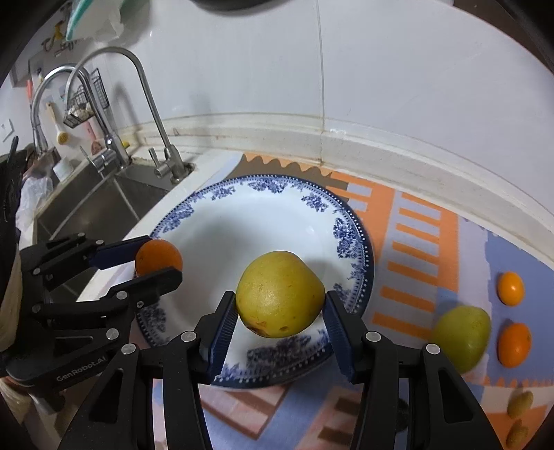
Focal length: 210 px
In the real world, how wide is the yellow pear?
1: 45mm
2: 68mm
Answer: 1
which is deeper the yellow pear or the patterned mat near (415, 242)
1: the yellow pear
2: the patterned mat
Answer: 2
